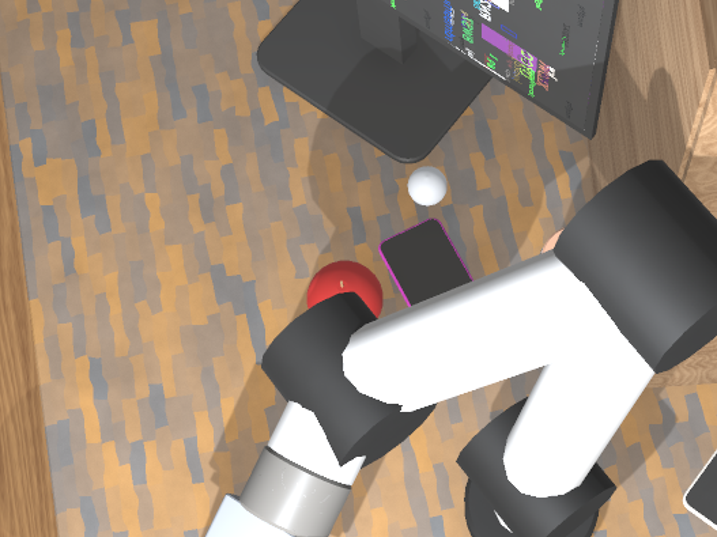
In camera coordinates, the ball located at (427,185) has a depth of 1.48 meters.
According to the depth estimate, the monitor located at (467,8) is 1.34 meters from the camera.
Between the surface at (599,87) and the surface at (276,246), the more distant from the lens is the surface at (276,246).
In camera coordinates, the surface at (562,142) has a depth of 1.53 meters.
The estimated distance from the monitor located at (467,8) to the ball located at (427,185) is 0.21 meters.
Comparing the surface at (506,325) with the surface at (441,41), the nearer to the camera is the surface at (506,325).
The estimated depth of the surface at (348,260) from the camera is 1.50 meters.
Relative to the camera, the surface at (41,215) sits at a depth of 1.54 meters.
